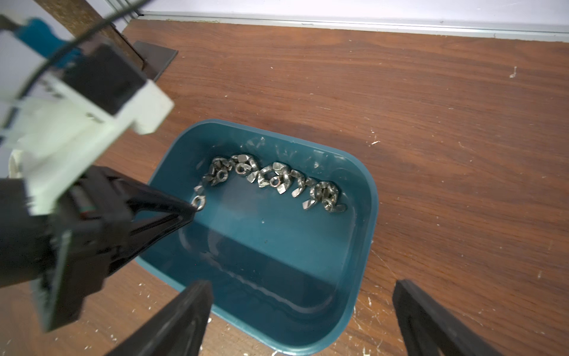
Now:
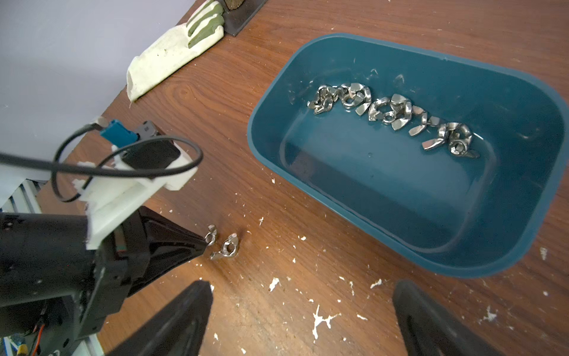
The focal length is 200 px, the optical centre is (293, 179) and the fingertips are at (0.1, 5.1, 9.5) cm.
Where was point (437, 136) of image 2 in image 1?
[312, 196]
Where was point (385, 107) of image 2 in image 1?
[271, 172]
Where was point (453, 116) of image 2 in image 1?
[323, 176]
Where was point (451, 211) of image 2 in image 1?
[329, 264]
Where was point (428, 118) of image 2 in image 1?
[305, 179]
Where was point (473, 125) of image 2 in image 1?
[338, 182]
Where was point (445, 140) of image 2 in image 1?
[318, 199]
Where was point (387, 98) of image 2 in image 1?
[269, 167]
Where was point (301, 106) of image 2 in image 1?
[199, 179]
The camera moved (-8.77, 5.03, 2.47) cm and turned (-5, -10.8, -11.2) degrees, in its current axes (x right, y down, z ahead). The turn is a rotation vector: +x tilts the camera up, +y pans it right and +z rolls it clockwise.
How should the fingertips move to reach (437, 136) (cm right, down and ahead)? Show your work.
Same point in image 1: (312, 196)
Lens distortion: small
With the camera's turn undone = (312, 196) rotated by (5, 10.8, 11.2) degrees = (349, 186)
Shift in x = 349 - 437 = -88 px
Pixels from centre = 349 - 293 = 56 px
Depth = (focal length × move right - pixels from centre × move ahead) / shift = (200 × (-8.77) - 56 × 2.47) / (-88) = (-1754 - 138.32) / (-88) = -1892.32 / (-88) = 21.5 cm
Right of the camera ≈ 15.5 cm
Down from the camera ≈ -4.2 cm
From the fingertips = (right, down, depth) - fingertips = (15.5, -4.2, 21.5) - (0.1, 5.1, 9.5) = (15.4, -9.3, 12.0) cm
Between the fingers? no
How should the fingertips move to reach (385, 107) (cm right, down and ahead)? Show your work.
Same point in image 1: (271, 172)
Lens distortion: small
With the camera's turn undone = (271, 172) rotated by (5, 10.8, 11.2) degrees = (312, 154)
Shift in x = 312 - 385 = -73 px
Pixels from centre = 312 - 293 = 19 px
Depth = (focal length × move right - pixels from centre × move ahead) / shift = (200 × (-8.77) - 19 × 2.47) / (-73) = (-1754 - 46.93) / (-73) = -1800.93 / (-73) = 24.7 cm
Right of the camera ≈ 11.4 cm
Down from the camera ≈ -8.3 cm
From the fingertips = (right, down, depth) - fingertips = (11.4, -8.3, 24.7) - (0.1, 5.1, 9.5) = (11.3, -13.4, 15.2) cm
Between the fingers? no
